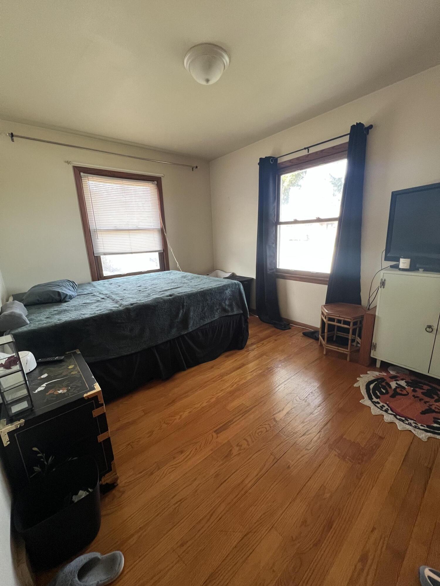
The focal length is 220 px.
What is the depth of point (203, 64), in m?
1.465
